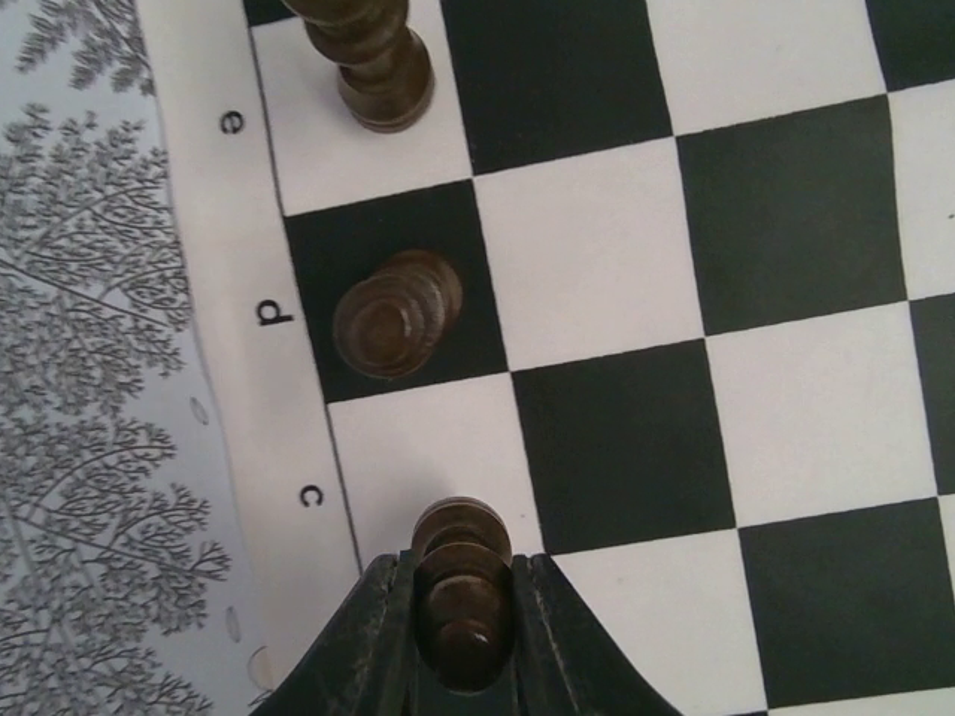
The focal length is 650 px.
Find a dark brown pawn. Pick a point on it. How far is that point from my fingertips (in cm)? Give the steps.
Where the fingertips would meet: pixel (462, 589), depth ≈ 9.5 cm
Dark brown pawn: pixel (397, 312), depth ≈ 7.8 cm
Ahead = object depth - fingertip depth = 7.8 - 9.5 = -1.7 cm
Right of the fingertips ≈ -0.8 cm
Down from the fingertips ≈ -4.0 cm
Total distance = sqrt(ahead^2 + right^2 + down^2) = sqrt((-1.7)^2 + (-0.8)^2 + (-4.0)^2) = 4.4 cm
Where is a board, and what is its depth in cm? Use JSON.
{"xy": [739, 194], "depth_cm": 11.8}
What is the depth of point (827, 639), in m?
0.123
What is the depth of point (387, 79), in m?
0.106
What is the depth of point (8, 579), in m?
0.137
